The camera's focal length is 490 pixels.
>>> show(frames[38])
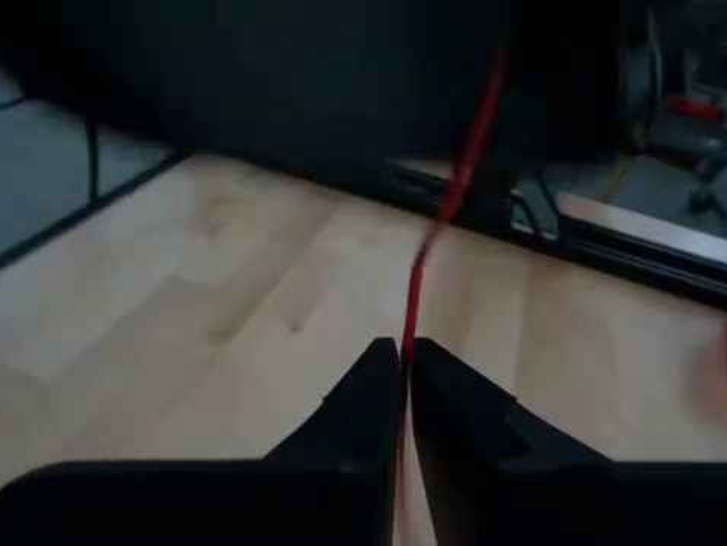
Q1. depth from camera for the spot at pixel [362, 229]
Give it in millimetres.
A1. 522 mm

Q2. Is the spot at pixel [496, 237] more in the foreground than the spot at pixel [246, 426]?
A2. no

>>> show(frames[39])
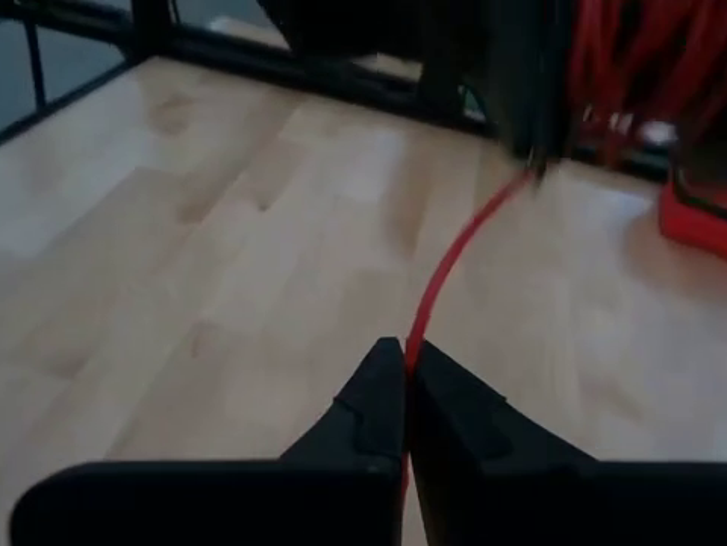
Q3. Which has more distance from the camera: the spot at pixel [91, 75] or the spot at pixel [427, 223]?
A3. the spot at pixel [91, 75]

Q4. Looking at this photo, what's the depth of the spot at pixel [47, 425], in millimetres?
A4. 251 mm

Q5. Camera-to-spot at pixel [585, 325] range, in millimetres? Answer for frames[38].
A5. 456 mm

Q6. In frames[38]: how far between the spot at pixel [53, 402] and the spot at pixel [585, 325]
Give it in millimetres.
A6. 431 mm

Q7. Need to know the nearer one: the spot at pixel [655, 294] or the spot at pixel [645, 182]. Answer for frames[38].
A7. the spot at pixel [655, 294]

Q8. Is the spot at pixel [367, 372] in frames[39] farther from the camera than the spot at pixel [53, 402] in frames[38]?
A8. no

